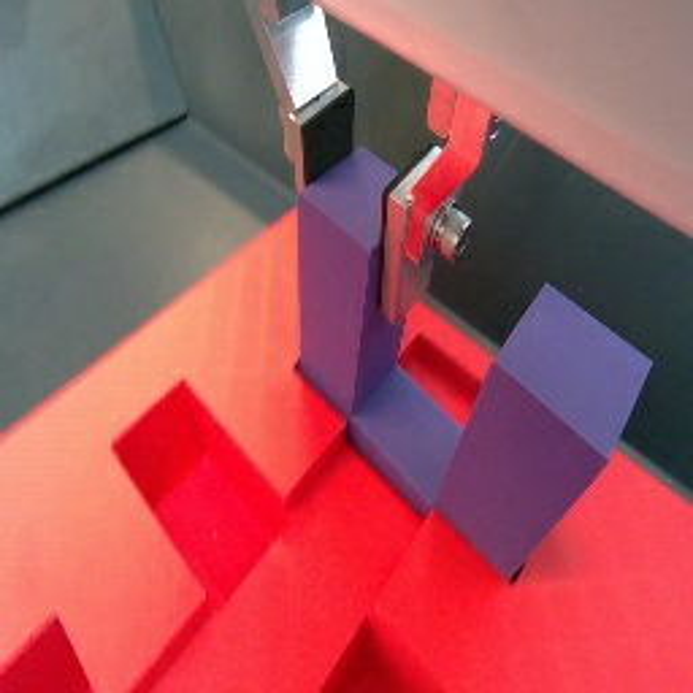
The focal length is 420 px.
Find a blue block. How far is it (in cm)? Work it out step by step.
Location: (401, 429)
Edges: (379, 471), (440, 410)
Span in pixels = √((440 − 379)² + (471 − 410)²) = 86 px
Actual span ≈ 3.2 cm
Distance from the camera = focal length × actual span ÷ span in pixels = 420 × 3.2 ÷ 86 = 15.6 cm
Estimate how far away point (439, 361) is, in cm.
19.1
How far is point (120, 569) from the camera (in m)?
0.136
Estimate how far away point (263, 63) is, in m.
0.324
